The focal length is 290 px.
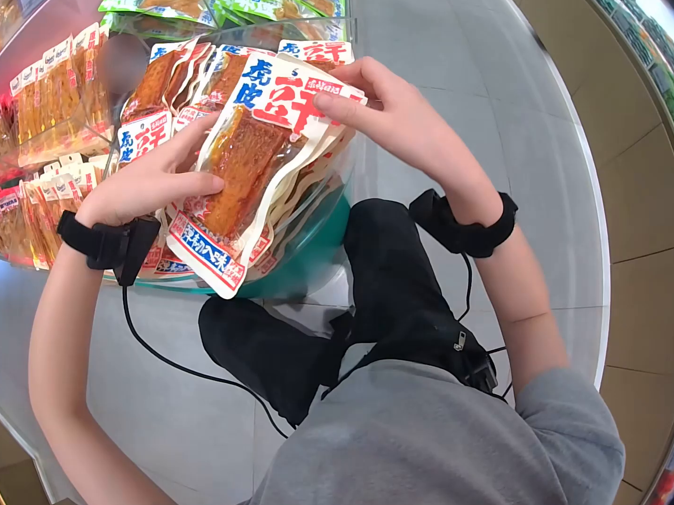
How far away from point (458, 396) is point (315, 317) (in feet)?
2.04

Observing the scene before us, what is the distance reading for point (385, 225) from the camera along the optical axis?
551 mm

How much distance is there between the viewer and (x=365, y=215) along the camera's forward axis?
0.58 metres

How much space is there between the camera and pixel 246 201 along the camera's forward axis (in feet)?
0.67

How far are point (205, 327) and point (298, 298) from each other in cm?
32.6

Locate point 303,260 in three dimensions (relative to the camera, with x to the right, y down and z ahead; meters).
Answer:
(-0.076, 0.018, 0.655)

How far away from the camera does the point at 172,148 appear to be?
184 millimetres

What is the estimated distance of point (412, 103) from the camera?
171 mm

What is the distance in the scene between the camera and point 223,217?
207 mm

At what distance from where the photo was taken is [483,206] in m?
0.19

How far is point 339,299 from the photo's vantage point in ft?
2.71

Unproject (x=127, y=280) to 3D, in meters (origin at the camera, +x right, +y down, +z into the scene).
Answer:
(-0.196, 0.027, 0.219)

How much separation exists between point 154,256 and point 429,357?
1.240ft

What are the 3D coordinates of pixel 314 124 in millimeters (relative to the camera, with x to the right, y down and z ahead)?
(-14, -88, 185)

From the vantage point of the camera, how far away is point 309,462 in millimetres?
187
